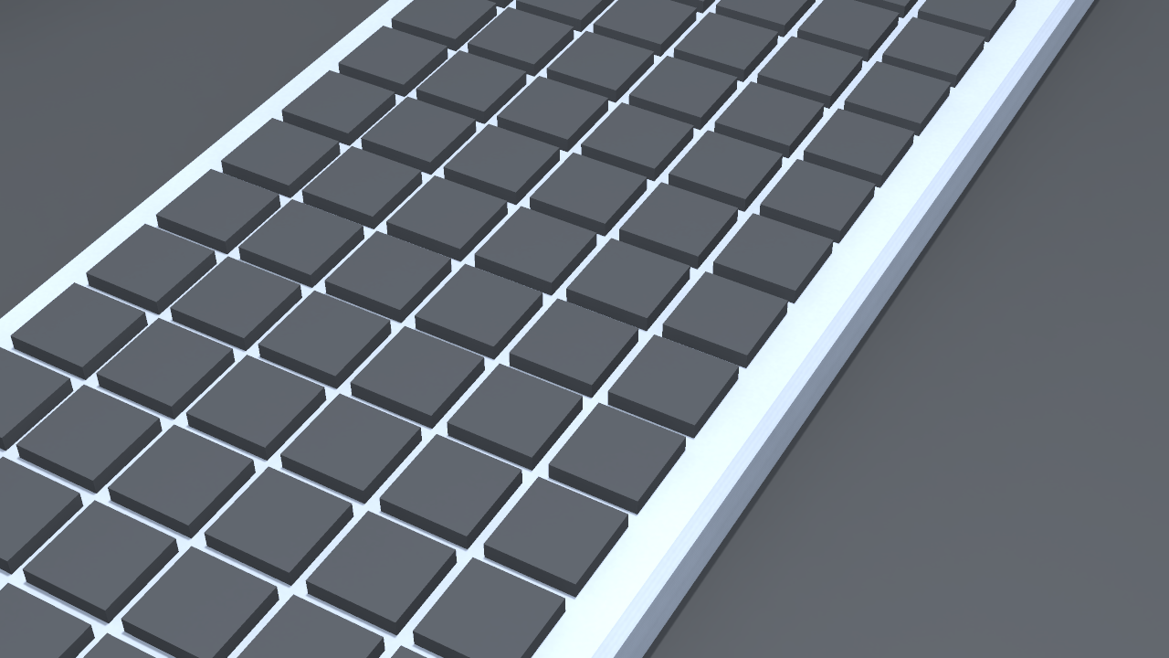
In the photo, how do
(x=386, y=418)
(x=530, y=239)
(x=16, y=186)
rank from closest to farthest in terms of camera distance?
1. (x=386, y=418)
2. (x=530, y=239)
3. (x=16, y=186)

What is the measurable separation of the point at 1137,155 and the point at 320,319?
0.568 feet

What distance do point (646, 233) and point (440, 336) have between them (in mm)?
43

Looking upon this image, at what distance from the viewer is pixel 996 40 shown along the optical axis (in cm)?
38.1

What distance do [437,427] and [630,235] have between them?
56mm

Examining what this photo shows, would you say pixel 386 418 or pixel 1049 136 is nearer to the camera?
pixel 386 418

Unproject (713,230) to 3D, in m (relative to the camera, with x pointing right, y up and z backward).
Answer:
(0.023, 0.018, -0.330)

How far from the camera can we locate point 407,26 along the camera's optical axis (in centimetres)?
38.3

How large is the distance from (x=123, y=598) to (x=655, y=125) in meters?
0.14

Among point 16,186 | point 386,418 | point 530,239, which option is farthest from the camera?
point 16,186

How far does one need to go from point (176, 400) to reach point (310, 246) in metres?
0.04

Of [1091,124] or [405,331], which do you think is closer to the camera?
[405,331]

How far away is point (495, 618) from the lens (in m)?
0.26

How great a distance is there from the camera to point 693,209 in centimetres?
33.5

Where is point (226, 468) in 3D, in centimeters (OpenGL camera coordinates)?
(-5.6, -2.2, -28.7)

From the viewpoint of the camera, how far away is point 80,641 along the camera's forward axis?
26.3cm

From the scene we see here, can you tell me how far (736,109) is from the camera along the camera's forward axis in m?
0.36

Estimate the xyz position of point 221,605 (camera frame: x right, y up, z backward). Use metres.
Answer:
(-0.053, -0.040, -0.266)

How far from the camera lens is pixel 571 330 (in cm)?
31.0

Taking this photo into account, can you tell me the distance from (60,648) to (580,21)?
18.0 cm

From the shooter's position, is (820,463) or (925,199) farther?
(925,199)

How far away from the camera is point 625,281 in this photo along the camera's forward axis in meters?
0.32

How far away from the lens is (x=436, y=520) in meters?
0.28
